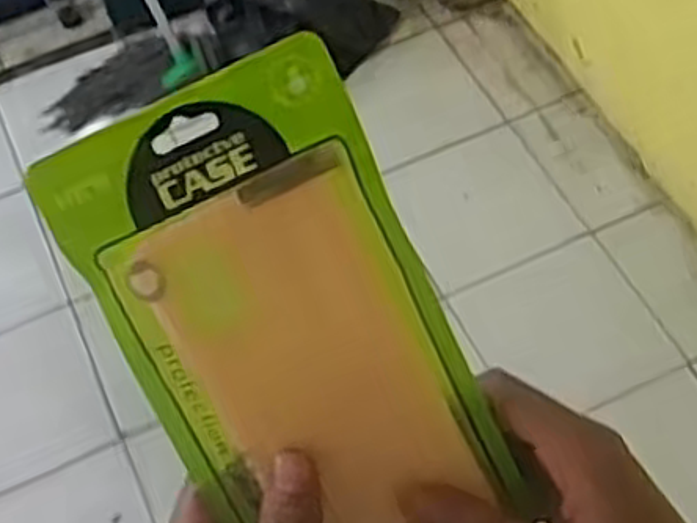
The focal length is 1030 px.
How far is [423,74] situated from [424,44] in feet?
0.263

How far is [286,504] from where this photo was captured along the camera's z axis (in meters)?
0.371

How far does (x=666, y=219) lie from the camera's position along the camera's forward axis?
1.938 metres

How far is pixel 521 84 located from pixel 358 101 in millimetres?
347

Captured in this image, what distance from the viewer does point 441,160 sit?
2.024 m

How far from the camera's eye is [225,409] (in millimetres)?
377

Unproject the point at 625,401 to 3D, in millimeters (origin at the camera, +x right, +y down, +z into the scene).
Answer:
(470, 237, 1746)

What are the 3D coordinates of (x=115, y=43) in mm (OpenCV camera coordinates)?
(-516, -482, 2304)

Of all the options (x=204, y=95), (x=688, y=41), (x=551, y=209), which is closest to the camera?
(x=204, y=95)

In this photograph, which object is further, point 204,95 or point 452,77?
point 452,77

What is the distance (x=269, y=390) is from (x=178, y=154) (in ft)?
0.298

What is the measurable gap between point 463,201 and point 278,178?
1664 millimetres

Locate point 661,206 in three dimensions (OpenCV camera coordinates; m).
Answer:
(0.590, -0.103, 1.954)

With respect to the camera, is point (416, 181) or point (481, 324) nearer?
point (481, 324)

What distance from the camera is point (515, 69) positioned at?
2211 millimetres

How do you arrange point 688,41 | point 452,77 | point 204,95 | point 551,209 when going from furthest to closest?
point 452,77 → point 551,209 → point 688,41 → point 204,95

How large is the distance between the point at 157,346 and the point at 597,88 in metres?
1.824

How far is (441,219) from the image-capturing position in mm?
2006

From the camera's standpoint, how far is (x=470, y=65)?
2.228 m

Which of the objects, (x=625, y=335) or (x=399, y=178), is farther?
(x=399, y=178)

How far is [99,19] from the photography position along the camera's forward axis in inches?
90.94

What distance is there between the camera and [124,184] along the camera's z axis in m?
0.365

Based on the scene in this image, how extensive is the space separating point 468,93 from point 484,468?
184.6cm
